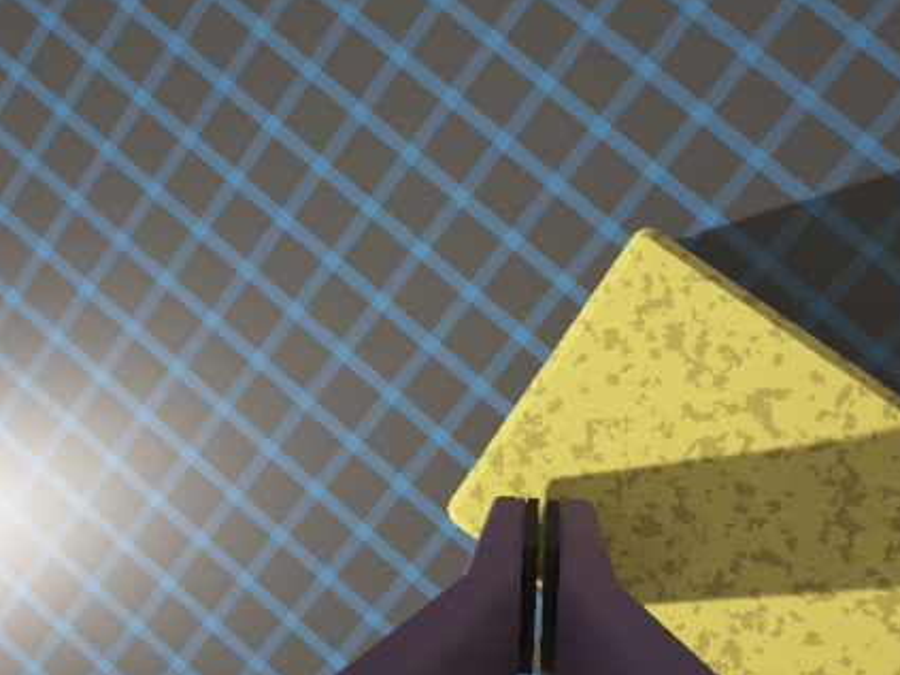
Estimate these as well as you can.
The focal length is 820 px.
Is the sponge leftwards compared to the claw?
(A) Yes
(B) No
(B) No
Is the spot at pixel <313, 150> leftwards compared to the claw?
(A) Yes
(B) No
(A) Yes
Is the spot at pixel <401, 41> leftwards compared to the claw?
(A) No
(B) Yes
(B) Yes
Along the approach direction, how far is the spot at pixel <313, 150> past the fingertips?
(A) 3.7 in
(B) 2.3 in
(B) 2.3 in
